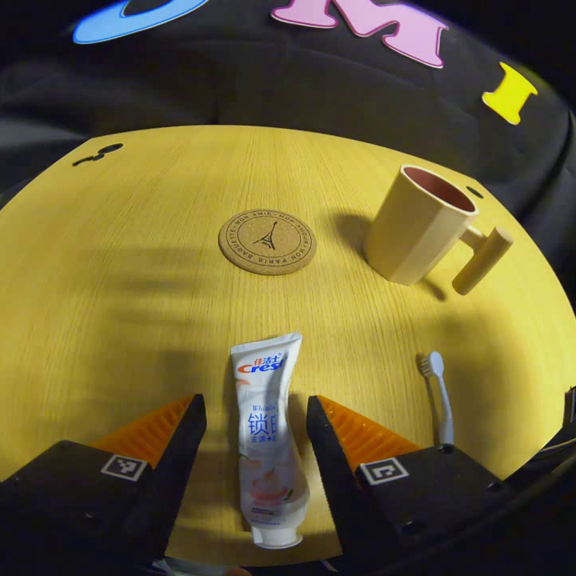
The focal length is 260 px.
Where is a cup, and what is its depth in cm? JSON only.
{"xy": [426, 214], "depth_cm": 15.0}
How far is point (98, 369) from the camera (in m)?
0.141
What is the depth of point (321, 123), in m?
0.432
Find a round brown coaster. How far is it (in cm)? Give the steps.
Location: (266, 241)
Opposite edges: (219, 242), (314, 242)
Span in pixels = 314 - 219 = 95 px
True span ≈ 8.7 cm
Depth = focal length · true span / span in pixels = 260 · 8.7 / 95 = 23.8 cm
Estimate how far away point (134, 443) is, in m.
0.082
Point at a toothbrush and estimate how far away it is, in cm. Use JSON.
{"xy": [434, 361], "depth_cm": 16.0}
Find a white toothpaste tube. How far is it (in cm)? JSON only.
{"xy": [274, 485], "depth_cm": 9.3}
